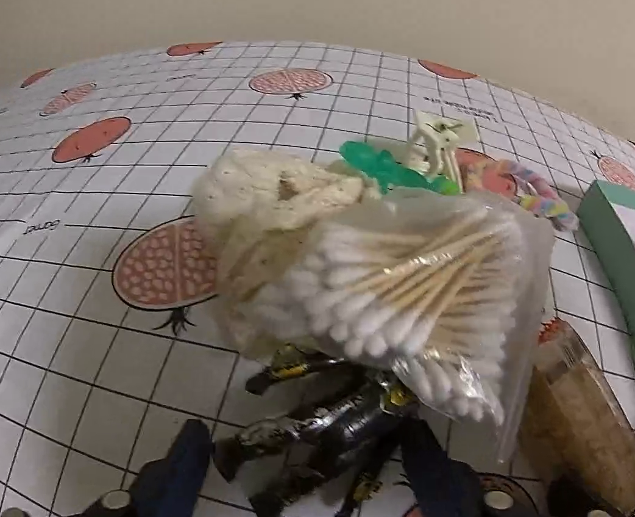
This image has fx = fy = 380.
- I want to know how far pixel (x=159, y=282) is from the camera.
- 0.163 metres
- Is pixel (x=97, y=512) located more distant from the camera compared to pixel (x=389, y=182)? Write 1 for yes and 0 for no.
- 0
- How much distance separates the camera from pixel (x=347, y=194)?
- 0.146 metres
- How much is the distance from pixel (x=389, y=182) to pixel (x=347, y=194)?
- 0.030 metres
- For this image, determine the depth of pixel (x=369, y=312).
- 0.087 metres
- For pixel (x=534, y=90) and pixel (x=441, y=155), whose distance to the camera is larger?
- pixel (x=534, y=90)
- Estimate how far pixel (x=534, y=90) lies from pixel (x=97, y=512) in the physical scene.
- 0.494 metres
